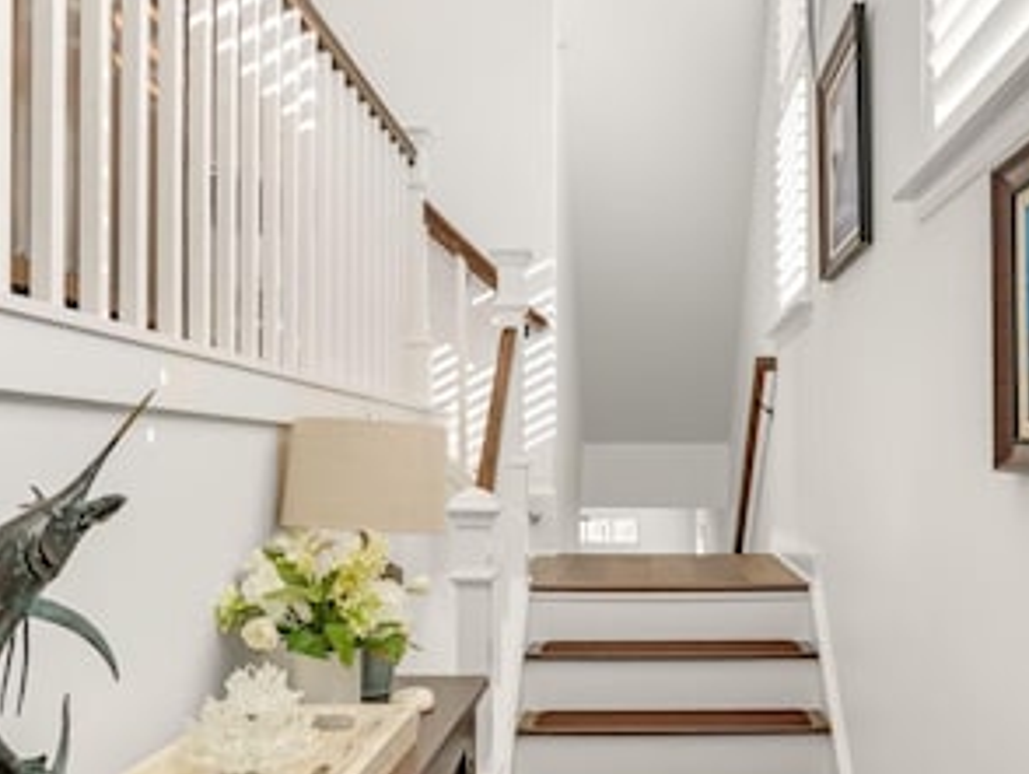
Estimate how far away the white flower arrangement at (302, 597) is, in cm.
188.5
